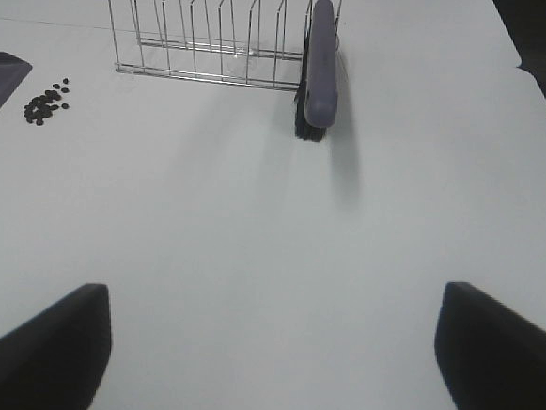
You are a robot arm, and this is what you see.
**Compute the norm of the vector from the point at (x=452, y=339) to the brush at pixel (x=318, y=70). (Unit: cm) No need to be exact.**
~36 cm

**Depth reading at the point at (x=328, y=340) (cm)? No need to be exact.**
~39 cm

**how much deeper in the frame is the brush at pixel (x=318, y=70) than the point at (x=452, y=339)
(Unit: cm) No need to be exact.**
~32 cm

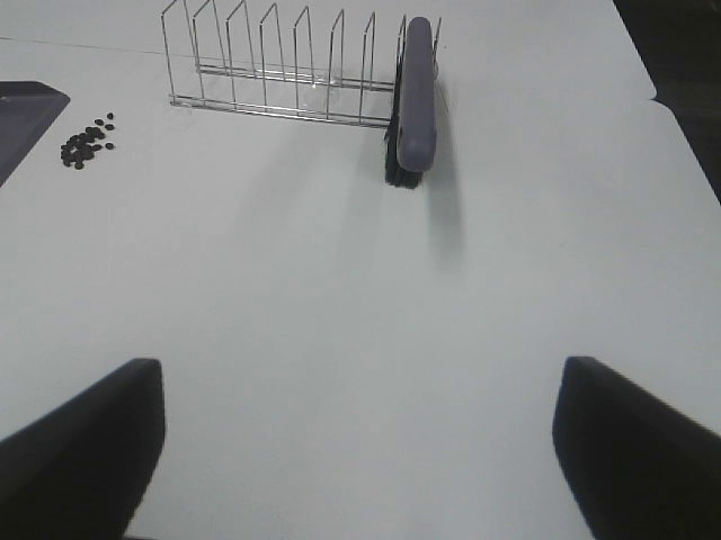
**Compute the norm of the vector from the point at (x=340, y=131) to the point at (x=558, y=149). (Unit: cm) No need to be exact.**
~24 cm

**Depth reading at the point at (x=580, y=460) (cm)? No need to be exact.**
~11 cm

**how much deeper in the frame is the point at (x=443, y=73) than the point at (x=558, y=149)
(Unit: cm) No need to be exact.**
~11 cm

